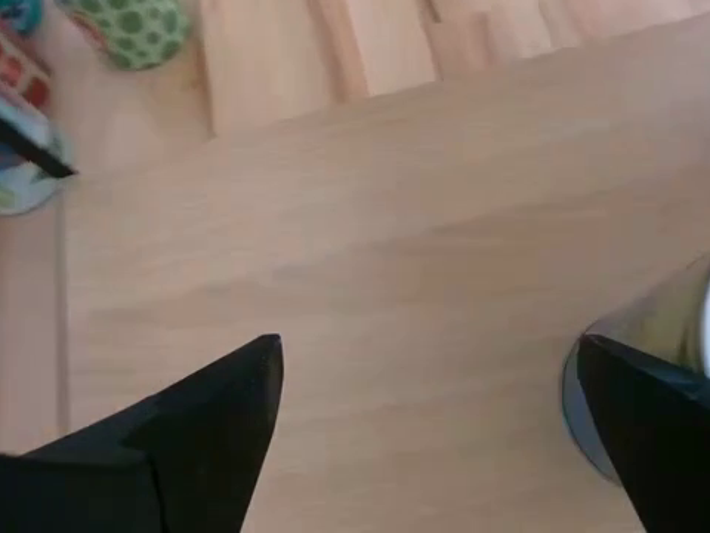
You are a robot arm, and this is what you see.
distance camera to the surface at (85, 265):
22 cm
distance camera to the surface at (306, 165):
22 cm
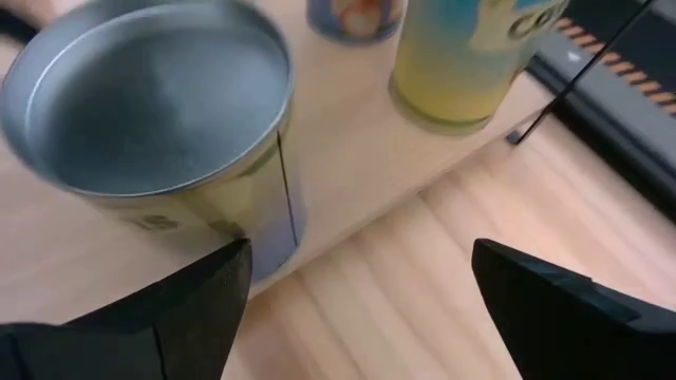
distance camera to the surface at (461, 172):
24 cm
distance camera to the can at (149, 106):
9 cm
